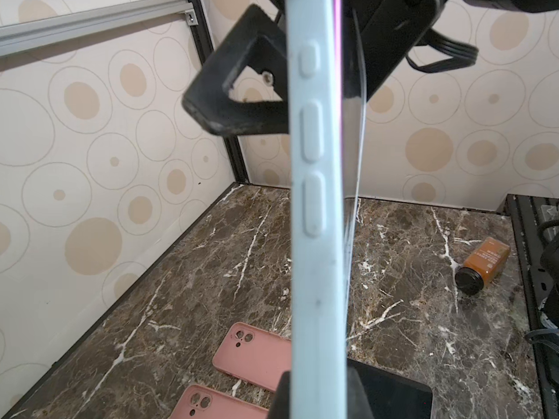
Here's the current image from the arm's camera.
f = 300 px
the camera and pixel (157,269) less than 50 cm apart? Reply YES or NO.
NO

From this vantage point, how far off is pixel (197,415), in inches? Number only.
16.8

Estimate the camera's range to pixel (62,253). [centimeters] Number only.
58.2

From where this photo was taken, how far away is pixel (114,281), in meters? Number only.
0.671

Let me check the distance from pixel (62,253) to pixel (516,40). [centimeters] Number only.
88.0

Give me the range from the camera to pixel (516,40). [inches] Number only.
19.3

